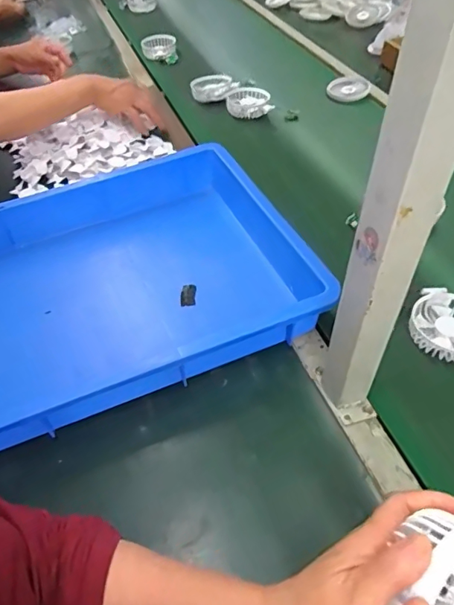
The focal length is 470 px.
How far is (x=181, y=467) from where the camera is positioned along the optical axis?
0.51 meters

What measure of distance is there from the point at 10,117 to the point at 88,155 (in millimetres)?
142

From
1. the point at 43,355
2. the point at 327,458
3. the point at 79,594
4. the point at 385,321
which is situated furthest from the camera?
the point at 43,355

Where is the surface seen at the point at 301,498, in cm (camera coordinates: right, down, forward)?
(7.3, 19.8, 48.4)

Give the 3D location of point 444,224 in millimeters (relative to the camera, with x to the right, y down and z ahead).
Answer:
(344, -126, 777)

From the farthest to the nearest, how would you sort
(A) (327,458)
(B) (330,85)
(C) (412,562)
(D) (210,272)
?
(B) (330,85)
(D) (210,272)
(A) (327,458)
(C) (412,562)

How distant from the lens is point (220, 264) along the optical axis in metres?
0.74

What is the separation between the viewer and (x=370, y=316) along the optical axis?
0.42 m

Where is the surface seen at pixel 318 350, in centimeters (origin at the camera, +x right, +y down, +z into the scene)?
(11.0, 5.9, 58.9)

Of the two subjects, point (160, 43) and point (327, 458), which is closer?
point (327, 458)

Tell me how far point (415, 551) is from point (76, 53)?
4.221 ft

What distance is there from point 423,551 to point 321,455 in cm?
21.9

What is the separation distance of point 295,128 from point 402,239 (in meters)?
0.66

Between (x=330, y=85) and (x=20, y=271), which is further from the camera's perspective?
(x=330, y=85)

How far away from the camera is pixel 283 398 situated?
21.81 inches

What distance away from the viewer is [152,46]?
1144 mm

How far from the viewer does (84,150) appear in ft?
2.74

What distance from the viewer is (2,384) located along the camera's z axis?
2.108 ft

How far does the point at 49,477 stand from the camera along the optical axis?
493 millimetres

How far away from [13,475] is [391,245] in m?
0.44

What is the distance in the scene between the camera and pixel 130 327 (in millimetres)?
697

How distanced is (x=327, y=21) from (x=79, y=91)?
80.2 cm
